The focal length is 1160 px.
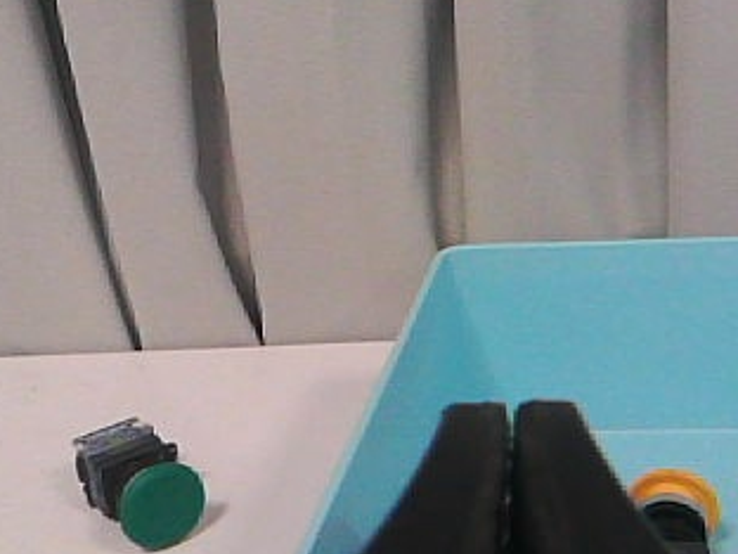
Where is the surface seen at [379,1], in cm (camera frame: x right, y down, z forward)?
(0.5, -14.6, 61.3)

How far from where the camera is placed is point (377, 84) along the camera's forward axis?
633 mm

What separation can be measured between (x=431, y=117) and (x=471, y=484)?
0.570m

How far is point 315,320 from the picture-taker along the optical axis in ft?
2.364

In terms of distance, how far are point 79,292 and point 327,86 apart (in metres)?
0.216

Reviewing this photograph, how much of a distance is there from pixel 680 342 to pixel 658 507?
0.113 m

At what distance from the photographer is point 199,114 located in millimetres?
669

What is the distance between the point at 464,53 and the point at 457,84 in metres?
0.021

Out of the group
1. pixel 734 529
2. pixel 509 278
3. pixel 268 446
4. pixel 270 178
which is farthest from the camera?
pixel 270 178

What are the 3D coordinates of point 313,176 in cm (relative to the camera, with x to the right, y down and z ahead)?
(-3.1, -5.7, 66.5)

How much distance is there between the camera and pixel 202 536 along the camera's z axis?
1.829 feet

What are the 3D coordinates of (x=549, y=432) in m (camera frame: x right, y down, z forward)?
(0.016, 0.014, 0.104)

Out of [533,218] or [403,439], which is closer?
[403,439]

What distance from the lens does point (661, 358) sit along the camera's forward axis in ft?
1.835

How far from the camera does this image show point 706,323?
0.547 meters

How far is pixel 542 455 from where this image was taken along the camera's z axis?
0.326ft

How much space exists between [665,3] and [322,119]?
19.8 cm

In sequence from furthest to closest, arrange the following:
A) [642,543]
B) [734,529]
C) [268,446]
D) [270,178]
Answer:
[270,178] > [268,446] > [734,529] > [642,543]

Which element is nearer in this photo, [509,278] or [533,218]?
[509,278]

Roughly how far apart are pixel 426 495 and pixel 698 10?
541mm

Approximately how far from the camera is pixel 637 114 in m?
0.638

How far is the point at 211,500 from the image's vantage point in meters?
0.584

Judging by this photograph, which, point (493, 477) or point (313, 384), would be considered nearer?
point (493, 477)
